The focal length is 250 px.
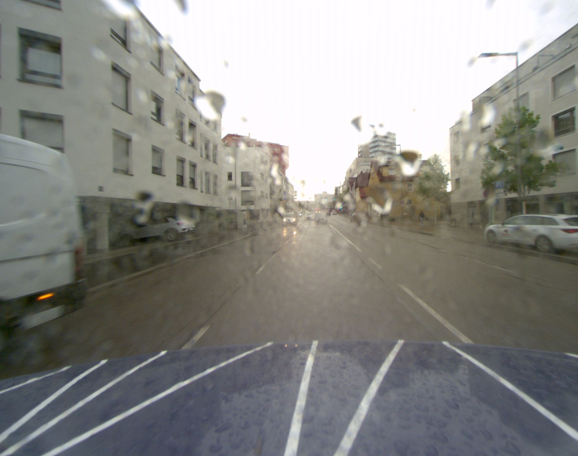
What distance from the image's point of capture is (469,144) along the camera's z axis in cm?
2758

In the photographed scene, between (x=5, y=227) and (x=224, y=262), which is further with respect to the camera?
(x=224, y=262)

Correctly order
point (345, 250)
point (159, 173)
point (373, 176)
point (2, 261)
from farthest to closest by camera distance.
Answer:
point (373, 176) > point (159, 173) > point (345, 250) > point (2, 261)

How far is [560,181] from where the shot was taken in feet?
55.0

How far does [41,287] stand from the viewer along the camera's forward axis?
3.21 metres

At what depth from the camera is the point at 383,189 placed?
132ft

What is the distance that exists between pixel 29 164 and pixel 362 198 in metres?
58.5

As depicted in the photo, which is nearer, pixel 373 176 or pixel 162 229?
pixel 162 229

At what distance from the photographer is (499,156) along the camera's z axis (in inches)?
625

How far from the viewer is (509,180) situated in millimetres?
15435

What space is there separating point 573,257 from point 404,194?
34391mm

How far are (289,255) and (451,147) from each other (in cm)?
3287

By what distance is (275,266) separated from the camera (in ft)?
26.5

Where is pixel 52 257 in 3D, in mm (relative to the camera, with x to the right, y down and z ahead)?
(-2720, 335, 3291)

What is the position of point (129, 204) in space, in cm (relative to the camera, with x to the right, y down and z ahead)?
(-864, -134, 1490)

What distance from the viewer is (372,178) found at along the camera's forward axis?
4605 centimetres

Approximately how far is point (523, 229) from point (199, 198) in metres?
18.5

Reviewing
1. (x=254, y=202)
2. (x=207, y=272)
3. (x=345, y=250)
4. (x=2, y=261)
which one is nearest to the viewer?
(x=2, y=261)

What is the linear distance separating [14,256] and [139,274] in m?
5.12

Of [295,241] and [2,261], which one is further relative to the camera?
[295,241]

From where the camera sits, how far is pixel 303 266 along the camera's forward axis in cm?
782

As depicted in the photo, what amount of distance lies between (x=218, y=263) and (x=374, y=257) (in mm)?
5448

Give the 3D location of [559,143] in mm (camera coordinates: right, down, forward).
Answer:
(20451, -6310, 16630)
